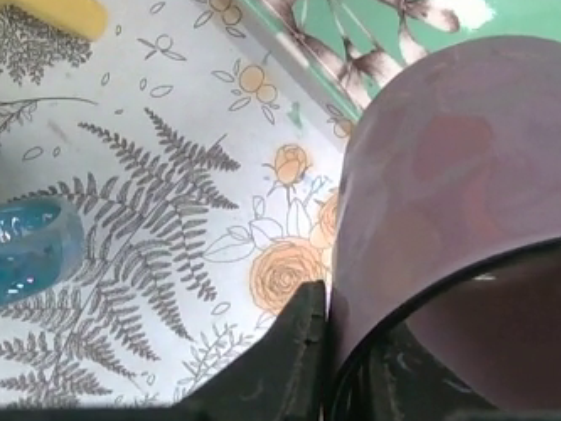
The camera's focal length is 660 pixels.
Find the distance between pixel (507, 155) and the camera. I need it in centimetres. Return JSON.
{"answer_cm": 11.0}
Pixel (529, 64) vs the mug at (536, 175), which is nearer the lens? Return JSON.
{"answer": "mug at (536, 175)"}
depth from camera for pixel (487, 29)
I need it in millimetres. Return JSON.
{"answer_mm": 331}
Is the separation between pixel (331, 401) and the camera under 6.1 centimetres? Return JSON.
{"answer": false}
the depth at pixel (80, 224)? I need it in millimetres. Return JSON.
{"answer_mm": 240}
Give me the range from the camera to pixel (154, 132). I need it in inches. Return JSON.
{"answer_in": 11.8}
